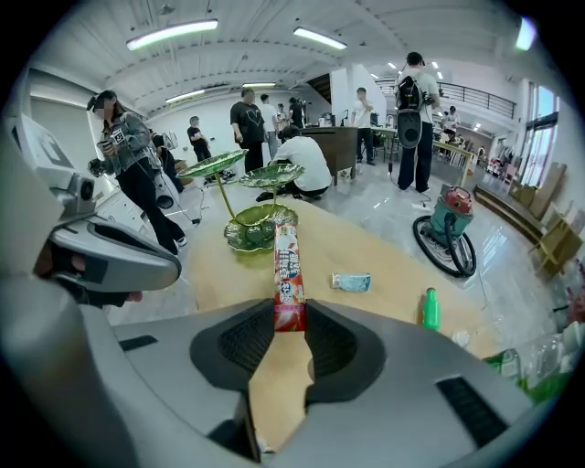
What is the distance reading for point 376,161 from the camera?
270.0 cm

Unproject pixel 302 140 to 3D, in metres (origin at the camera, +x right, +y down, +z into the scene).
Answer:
(0.097, -0.872, 1.170)

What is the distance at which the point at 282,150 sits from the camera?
122.6 centimetres

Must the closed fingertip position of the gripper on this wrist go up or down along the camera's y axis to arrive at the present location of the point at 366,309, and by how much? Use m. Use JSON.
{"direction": "down", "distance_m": 0.103}

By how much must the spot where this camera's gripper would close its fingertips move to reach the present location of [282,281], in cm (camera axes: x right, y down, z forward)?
(-0.1, -1.0, 1.0)

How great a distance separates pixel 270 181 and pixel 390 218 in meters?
1.269

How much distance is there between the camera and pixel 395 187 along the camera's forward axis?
5.343 ft

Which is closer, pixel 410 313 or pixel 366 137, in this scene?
pixel 410 313

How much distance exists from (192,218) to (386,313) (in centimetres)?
209.7

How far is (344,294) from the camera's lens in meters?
0.271

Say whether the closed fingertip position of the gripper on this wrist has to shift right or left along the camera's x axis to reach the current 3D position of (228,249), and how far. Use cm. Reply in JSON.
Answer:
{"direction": "left", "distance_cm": 19.4}

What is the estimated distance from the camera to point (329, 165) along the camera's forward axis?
1.702m

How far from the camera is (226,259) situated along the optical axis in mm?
390

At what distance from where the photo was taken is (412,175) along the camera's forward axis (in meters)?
1.434

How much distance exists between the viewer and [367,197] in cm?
147.7

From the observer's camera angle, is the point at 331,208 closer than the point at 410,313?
No

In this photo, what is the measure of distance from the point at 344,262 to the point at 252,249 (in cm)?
24.1

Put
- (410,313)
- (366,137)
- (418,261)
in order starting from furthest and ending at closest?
(366,137) → (418,261) → (410,313)

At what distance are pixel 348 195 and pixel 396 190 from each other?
0.737 metres

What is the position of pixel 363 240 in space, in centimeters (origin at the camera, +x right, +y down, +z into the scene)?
(21.1, 2.6, 38.2)

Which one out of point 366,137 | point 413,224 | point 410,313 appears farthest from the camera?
point 366,137

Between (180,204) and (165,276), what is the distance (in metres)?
2.890

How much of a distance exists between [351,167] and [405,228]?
4.222 ft

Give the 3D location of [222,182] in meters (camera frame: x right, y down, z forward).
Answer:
(-1.397, -1.005, 2.535)

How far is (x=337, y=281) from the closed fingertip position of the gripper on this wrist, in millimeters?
199

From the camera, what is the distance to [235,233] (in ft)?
1.442
